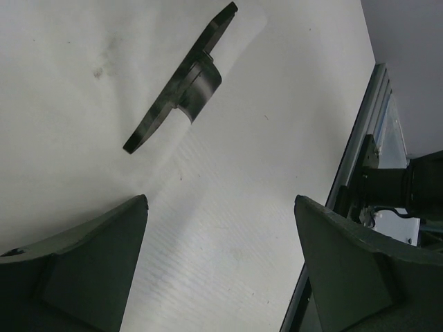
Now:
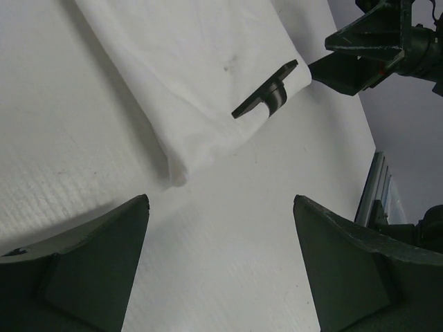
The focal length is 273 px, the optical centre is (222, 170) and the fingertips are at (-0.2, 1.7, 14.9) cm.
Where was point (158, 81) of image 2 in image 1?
out of view
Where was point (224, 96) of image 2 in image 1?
[105, 122]
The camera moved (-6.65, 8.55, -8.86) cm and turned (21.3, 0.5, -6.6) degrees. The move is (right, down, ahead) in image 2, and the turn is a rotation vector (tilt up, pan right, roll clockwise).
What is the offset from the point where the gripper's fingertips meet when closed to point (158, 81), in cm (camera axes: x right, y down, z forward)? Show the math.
Same point in image 1: out of view, so can't triangulate
Depth ≈ 17.6 cm
Right of the camera = (x - centre x) * depth / focal length = (158 - 222) * 17.6 / 273 = -4.1 cm
Down from the camera = (y - centre y) * depth / focal length = (81 - 170) * 17.6 / 273 = -5.7 cm
From the fingertips = (right, down, depth) - fingertips = (-4.1, -5.7, 17.6) - (-0.2, 1.7, 14.9) = (-3.9, -7.4, 2.7) cm
Would the fingertips close on that exact spot? no
